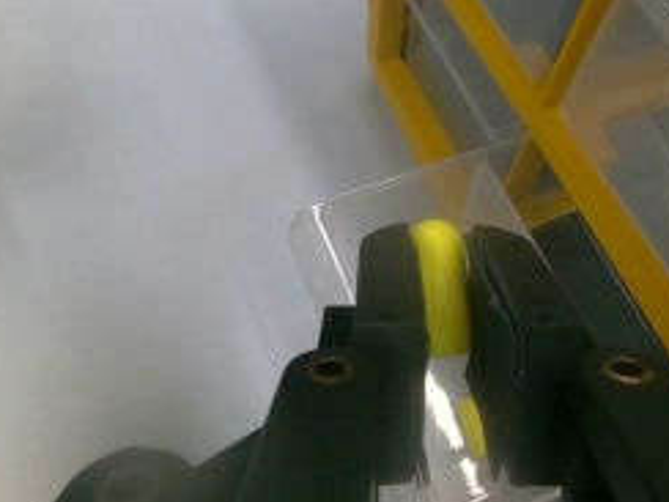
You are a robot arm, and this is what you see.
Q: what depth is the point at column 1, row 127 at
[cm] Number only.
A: 35.5
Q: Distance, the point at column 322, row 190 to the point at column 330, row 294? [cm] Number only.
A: 14.3
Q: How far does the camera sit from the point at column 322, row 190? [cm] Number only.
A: 33.2
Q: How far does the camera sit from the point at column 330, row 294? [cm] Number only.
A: 19.8
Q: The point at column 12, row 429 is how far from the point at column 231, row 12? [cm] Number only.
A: 27.2
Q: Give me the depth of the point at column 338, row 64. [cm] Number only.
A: 37.0
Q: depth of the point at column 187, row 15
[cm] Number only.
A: 39.2
